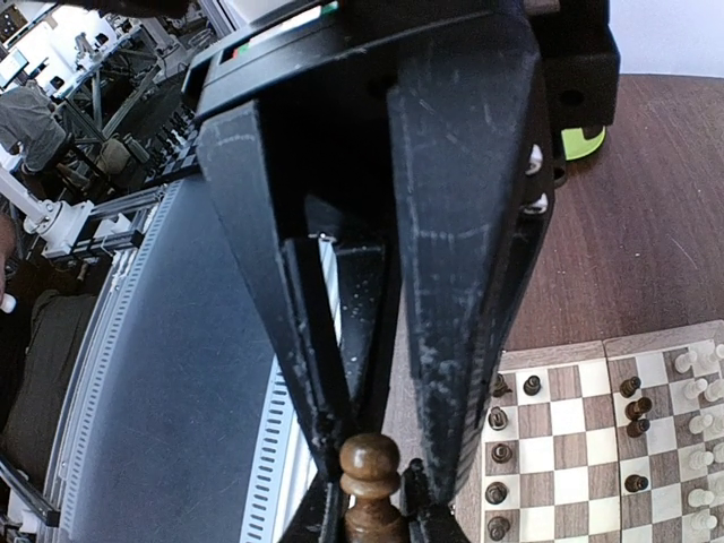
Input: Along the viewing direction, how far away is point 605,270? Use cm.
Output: 36
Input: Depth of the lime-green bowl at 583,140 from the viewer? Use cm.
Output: 44
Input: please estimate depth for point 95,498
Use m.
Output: 0.40
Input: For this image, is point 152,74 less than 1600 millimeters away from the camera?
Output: No
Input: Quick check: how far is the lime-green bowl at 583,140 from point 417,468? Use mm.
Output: 503
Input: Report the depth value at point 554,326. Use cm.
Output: 35
